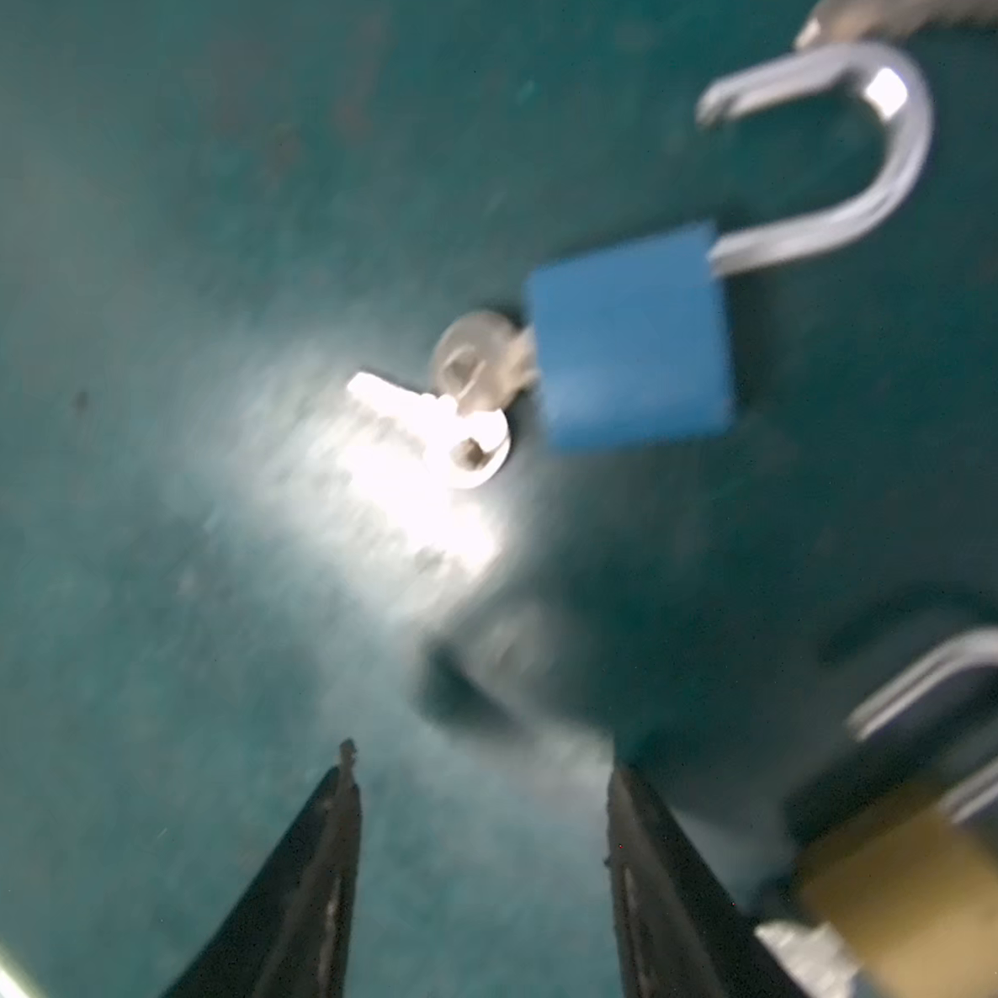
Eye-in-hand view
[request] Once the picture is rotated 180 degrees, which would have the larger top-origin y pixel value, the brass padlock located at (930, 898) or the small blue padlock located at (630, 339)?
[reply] the small blue padlock
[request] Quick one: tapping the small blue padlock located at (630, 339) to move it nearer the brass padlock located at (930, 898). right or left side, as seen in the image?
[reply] left
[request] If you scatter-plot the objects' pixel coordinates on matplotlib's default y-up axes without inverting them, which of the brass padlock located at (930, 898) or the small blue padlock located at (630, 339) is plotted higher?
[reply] the brass padlock
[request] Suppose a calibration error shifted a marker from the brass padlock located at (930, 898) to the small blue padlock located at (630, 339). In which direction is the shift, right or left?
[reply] left
